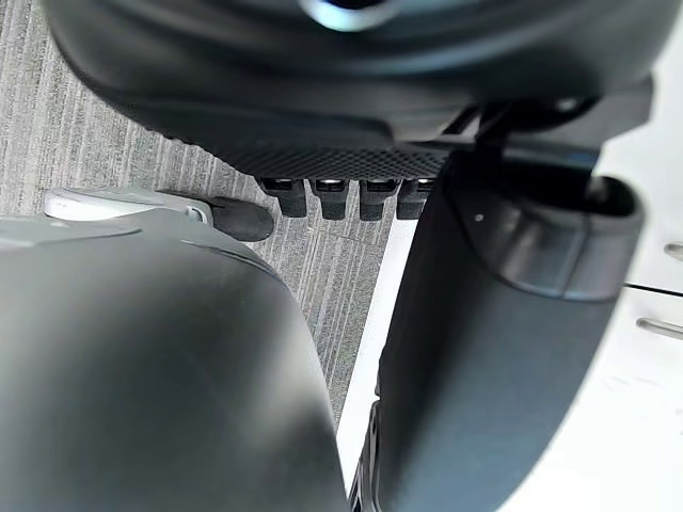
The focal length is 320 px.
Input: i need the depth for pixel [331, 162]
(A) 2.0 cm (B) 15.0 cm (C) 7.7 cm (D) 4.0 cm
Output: C
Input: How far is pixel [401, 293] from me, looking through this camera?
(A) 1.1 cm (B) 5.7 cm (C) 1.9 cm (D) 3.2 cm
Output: B
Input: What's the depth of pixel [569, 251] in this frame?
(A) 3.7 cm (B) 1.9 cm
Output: A
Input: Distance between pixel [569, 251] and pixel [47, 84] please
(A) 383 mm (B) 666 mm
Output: B
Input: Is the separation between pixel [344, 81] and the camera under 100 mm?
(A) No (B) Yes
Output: B
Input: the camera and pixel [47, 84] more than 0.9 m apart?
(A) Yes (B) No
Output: B
